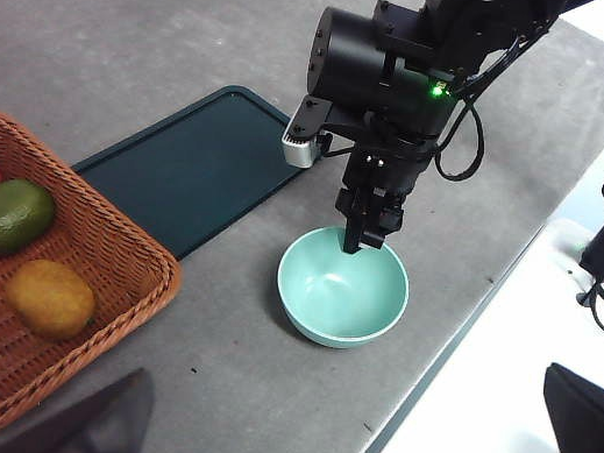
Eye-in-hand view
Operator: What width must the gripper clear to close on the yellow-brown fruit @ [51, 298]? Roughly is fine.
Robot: 7 centimetres
